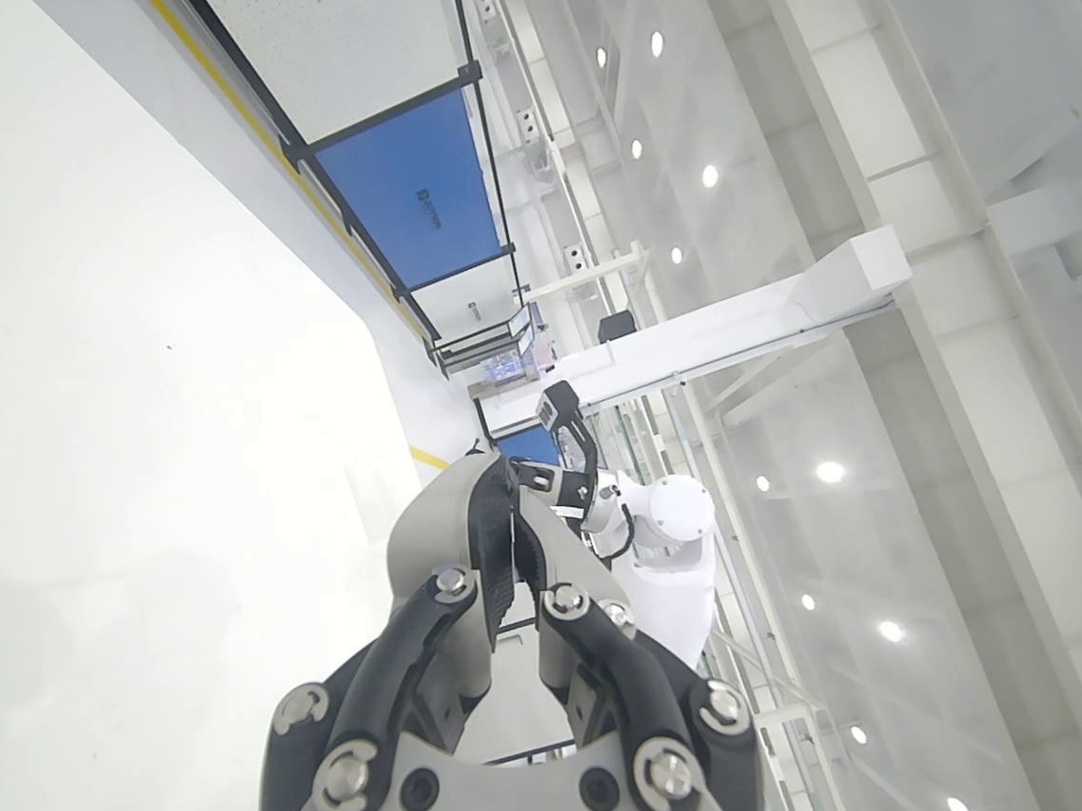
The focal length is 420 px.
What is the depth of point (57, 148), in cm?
23.4
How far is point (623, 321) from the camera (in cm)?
355.0
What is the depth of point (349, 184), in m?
2.177
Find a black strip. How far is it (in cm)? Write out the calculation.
Position in the image: (400, 108)
Edge pixels: (300, 158), (479, 69)
Size in pixels = √((479 − 300)² + (158 − 69)²) = 200 px
Physical size ≈ 90.4 cm
Depth = focal length × physical size / size in pixels = 420 × 90.4 / 200 = 189.8 cm
